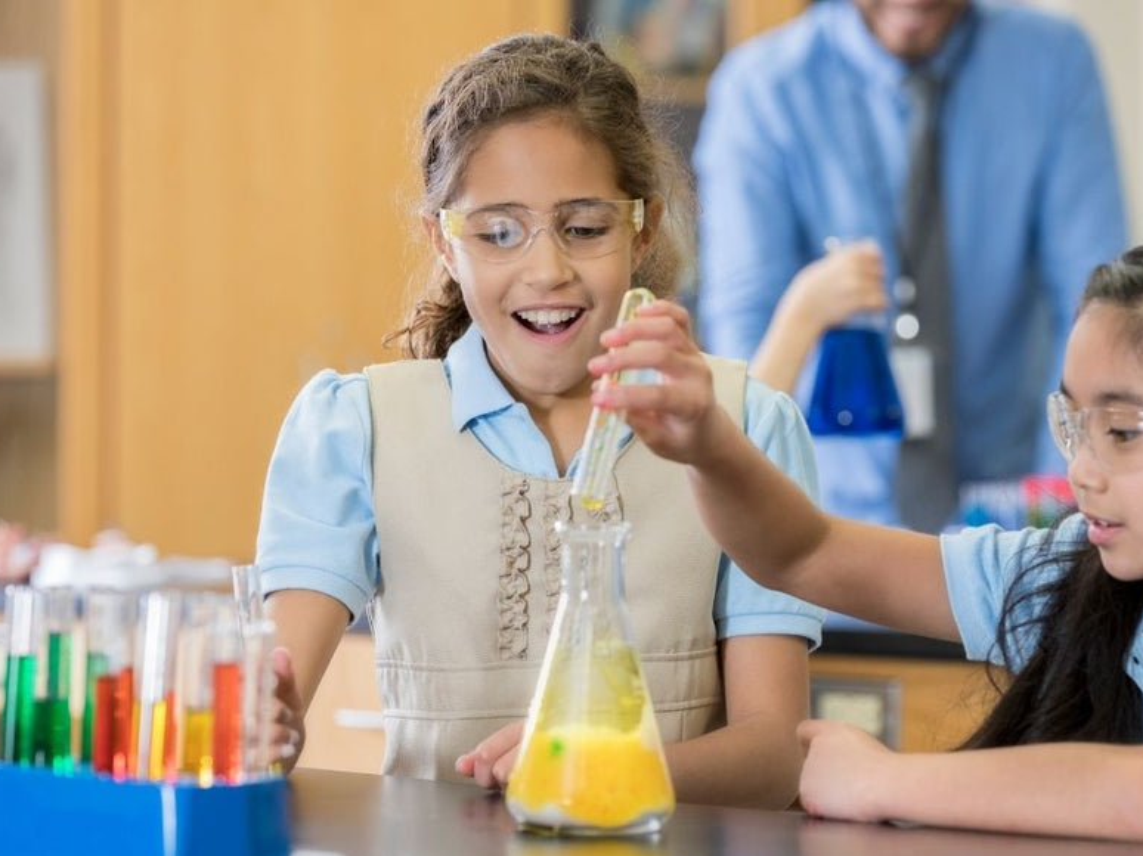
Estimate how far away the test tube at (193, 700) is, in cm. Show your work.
Opposite edges: (198, 596), (190, 779)
Real size ~ 9.4 cm
Size in the image = sqrt((198 - 190)**2 + (779 - 596)**2) = 183 px
Focal length ~ 3330 px
Distance = focal length * real size / size in the image = 3330 * 9.4 / 183 = 171.0 cm
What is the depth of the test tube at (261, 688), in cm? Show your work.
Opposite edges: (259, 618), (259, 775)
Real size ~ 8.1 cm
Size in the image = 775 - 618 = 157 px
Distance = focal length * real size / size in the image = 3330 * 8.1 / 157 = 171.8 cm
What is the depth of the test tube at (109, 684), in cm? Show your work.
Opposite edges: (110, 590), (107, 774)
Real size ~ 9.6 cm
Size in the image = sqrt((110 - 107)**2 + (774 - 590)**2) = 184 px
Distance = focal length * real size / size in the image = 3330 * 9.6 / 184 = 173.7 cm
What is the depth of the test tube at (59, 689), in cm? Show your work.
Opposite edges: (60, 588), (57, 769)
Real size ~ 9.6 cm
Size in the image = sqrt((60 - 57)**2 + (769 - 588)**2) = 181 px
Distance = focal length * real size / size in the image = 3330 * 9.6 / 181 = 176.6 cm
